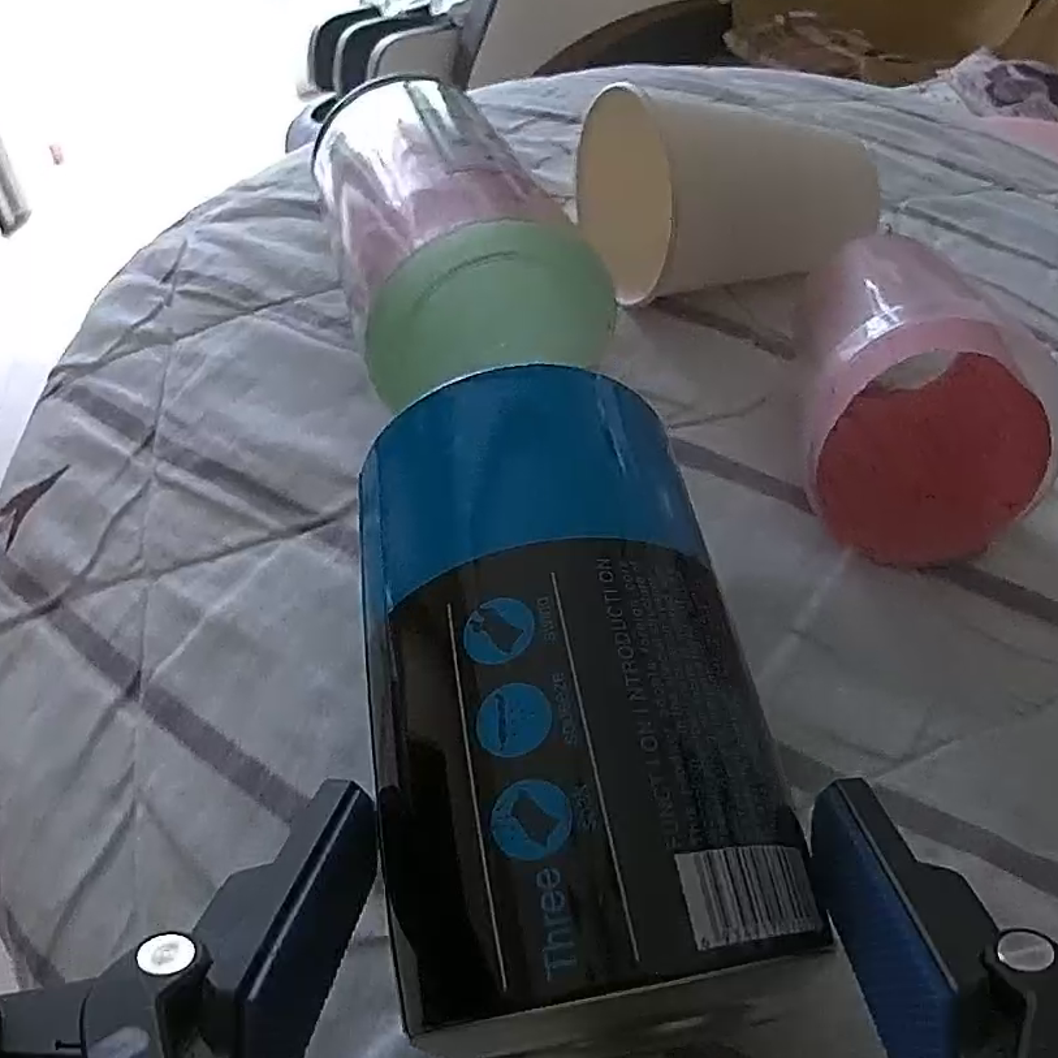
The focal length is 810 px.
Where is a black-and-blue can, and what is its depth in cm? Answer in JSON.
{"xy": [595, 858], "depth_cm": 8.9}
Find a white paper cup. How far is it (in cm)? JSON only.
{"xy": [696, 194], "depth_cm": 19.9}
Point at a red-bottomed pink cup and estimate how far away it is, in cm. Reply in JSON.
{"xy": [935, 411], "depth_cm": 15.7}
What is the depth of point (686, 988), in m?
0.08
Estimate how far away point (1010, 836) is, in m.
0.14
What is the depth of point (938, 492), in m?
0.17
